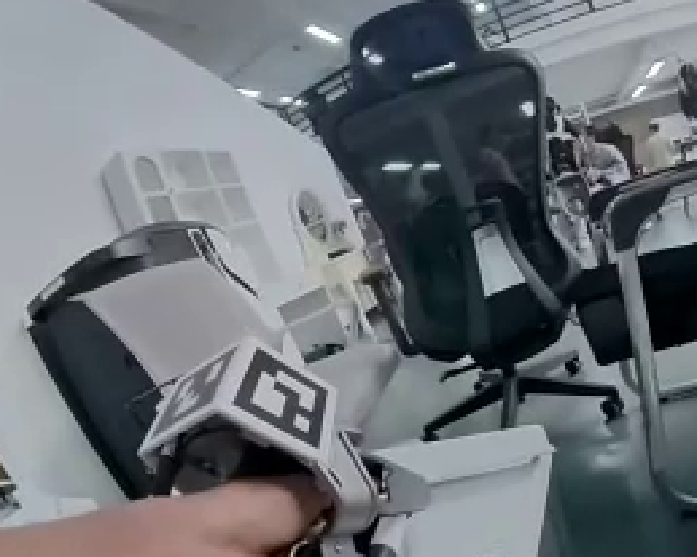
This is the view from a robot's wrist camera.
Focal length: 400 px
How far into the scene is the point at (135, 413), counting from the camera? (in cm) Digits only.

120.5

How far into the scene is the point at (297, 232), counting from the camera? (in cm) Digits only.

386.3

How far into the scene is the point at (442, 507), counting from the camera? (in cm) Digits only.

29.8

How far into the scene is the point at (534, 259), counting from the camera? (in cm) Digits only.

88.7

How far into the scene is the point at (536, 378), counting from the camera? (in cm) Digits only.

107.6

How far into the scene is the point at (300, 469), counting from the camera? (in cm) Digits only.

20.7

